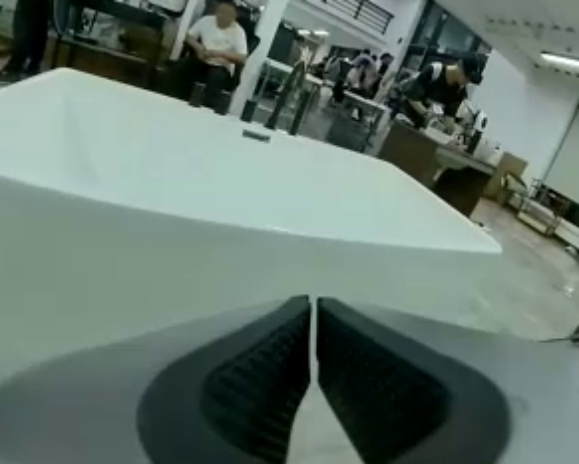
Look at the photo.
Query: Nearer to camera: the spot at pixel x=544, y=4, or the spot at pixel x=470, y=158? Answer in JSON.
Result: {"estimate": "spot at pixel x=470, y=158"}
Query: Depth-wise, how much farther is the spot at pixel x=225, y=76 than the spot at pixel x=48, y=134, in feet? No need to be exact. Answer in JSON.
Result: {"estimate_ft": 6}
Query: Depth-wise, the spot at pixel x=452, y=271 or the spot at pixel x=538, y=38: which comes first? Answer in JSON.
Result: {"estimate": "spot at pixel x=452, y=271"}
Query: Depth reading at the spot at pixel x=516, y=30, in feet? No need to be exact. Answer in JSON.
Result: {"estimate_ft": 11}
Query: Q: distance between the spot at pixel x=452, y=271 and the spot at pixel x=470, y=158, in feet? No need to be exact. Answer in JSON.
Result: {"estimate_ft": 5}
